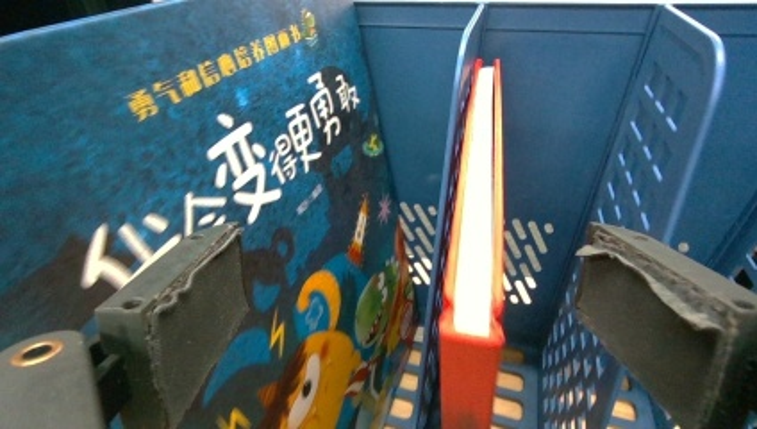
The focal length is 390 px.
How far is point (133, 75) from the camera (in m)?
0.10
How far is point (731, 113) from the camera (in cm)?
19.6
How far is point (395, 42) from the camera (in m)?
0.22
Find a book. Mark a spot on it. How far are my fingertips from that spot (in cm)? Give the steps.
Where the fingertips would meet: pixel (407, 237), depth ≈ 11.2 cm
Book: pixel (472, 333), depth ≈ 7.0 cm
Forward = object depth - fingertip depth = 7.0 - 11.2 = -4.2 cm
Right of the fingertips ≈ 0.8 cm
Down from the fingertips ≈ 1.5 cm
Total distance = √(forward² + right² + down²) = √((-4.2)² + 0.8² + 1.5²) = 4.5 cm
